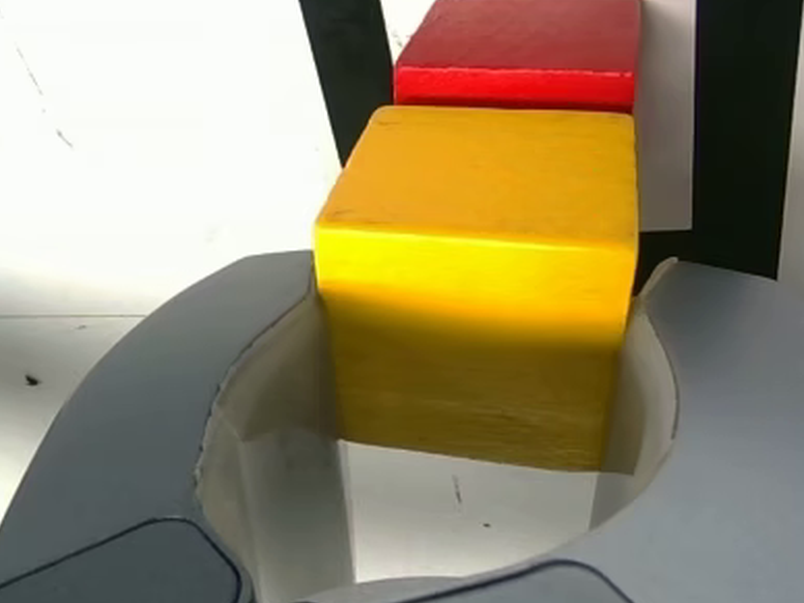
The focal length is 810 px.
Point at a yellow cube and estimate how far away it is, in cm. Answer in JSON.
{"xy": [481, 228], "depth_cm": 9.8}
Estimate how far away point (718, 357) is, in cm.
8.5
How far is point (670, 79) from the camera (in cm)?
16.3
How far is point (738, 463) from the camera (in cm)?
7.1
